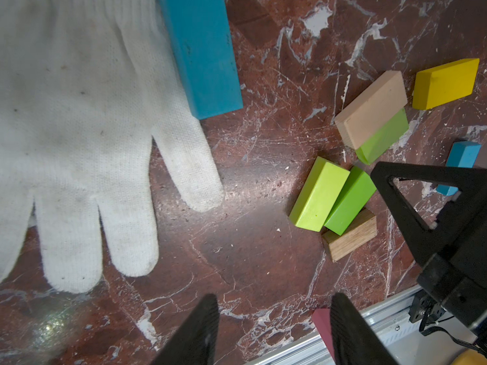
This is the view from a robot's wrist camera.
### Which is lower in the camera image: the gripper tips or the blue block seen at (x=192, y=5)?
the gripper tips

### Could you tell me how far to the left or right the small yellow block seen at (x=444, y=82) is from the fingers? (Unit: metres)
0.15 m to the right

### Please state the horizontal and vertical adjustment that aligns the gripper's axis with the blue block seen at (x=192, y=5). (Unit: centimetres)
4 cm to the left, then 11 cm up

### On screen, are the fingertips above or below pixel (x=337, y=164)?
below

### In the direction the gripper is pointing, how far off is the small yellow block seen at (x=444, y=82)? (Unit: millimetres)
148 mm

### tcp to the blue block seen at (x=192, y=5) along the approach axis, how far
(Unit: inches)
3 in

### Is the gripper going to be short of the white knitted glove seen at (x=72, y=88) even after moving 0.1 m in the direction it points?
no

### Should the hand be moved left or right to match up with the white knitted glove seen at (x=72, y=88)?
left

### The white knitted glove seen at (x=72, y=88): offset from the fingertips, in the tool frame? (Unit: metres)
0.10 m to the left, then 0.08 m up, then 0.06 m forward

